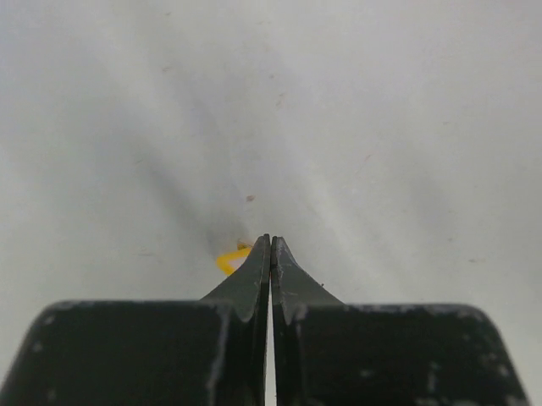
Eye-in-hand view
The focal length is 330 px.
Q1. Estimate depth: the spot at column 409, row 223. Reply in plain English.
A1. The photo places the spot at column 409, row 223 at a depth of 0.202 m.

Q2. Depth estimate for the spot at column 306, row 43, please. Reply in plain English.
A2. The spot at column 306, row 43 sits 0.188 m from the camera.

Q3. I want to know how far the spot at column 477, row 139 is from the camera. Reply in plain English.
A3. The camera sees the spot at column 477, row 139 at a depth of 0.199 m.

Q4. I need to know if the spot at column 73, row 282 is closer than 0.4 m to the camera. Answer yes or no.
A4. Yes.

Q5. Please tell me the depth of the spot at column 31, row 241 as seen from the camera. Reply in plain English.
A5. The camera sees the spot at column 31, row 241 at a depth of 0.191 m.

